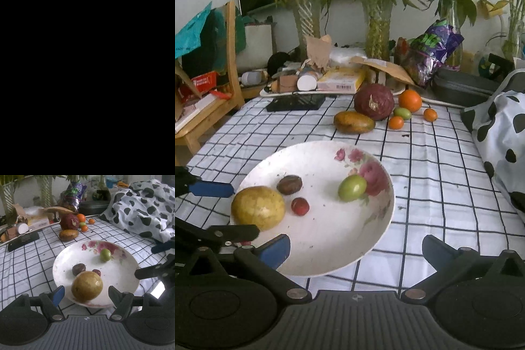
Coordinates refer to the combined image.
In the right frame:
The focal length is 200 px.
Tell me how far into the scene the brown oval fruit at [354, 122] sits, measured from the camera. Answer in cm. 34.4
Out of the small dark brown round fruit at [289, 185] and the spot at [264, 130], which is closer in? small dark brown round fruit at [289, 185]
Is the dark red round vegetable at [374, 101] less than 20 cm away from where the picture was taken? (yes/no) no
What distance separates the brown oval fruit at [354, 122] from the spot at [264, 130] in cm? 20.2
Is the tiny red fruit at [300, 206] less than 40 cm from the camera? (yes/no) yes
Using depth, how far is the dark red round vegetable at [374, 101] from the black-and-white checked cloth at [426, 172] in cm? 16.2
